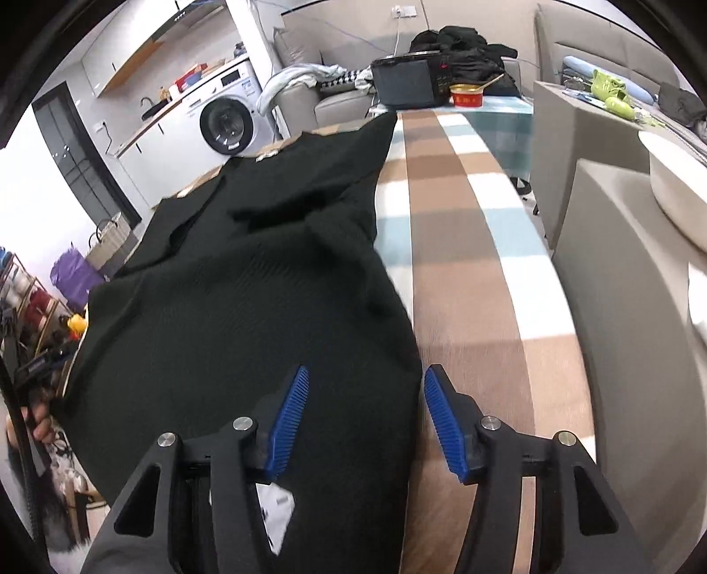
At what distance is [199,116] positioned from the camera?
131.7 centimetres

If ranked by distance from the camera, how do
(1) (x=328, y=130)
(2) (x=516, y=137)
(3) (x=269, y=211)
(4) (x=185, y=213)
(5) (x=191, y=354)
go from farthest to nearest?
(2) (x=516, y=137) → (1) (x=328, y=130) → (4) (x=185, y=213) → (3) (x=269, y=211) → (5) (x=191, y=354)

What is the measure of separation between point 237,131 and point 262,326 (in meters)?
2.013

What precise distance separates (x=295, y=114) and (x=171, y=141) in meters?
1.297

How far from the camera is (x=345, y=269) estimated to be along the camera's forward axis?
0.579 feet

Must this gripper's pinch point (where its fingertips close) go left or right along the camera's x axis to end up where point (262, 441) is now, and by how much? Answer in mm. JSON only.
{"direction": "left", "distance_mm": 32}

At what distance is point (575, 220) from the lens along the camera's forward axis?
6.77 inches

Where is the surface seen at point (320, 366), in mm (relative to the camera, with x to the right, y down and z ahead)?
(-26, 34, 149)

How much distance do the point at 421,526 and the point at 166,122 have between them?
262.1cm

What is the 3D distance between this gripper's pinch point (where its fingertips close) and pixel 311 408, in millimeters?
35

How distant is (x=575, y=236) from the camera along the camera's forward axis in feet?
0.581

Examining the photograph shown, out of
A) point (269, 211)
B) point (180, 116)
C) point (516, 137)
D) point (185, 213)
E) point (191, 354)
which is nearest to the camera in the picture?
point (191, 354)

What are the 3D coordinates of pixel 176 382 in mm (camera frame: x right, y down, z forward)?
(-145, 58, 164)

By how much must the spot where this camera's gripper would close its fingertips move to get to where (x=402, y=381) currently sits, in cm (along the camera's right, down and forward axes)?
(1.7, 0.1, 0.2)

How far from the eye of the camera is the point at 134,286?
26.4 cm

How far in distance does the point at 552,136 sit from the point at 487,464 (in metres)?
0.701

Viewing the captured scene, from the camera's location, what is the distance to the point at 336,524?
0.314 feet

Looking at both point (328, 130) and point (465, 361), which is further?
point (328, 130)

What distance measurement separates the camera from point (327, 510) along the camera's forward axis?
101mm

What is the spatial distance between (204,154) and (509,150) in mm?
2154

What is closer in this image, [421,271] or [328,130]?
[421,271]

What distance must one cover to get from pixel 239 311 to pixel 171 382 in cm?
8.2

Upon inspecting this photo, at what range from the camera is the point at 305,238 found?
0.196 m

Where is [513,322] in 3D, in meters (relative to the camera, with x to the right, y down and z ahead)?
(0.085, 0.009, 0.140)

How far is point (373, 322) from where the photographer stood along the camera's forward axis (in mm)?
155

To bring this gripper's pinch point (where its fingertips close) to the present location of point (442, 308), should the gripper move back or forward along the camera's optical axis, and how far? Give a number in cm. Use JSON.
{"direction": "forward", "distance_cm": 2.8}

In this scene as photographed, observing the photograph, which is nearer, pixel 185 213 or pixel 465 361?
pixel 465 361
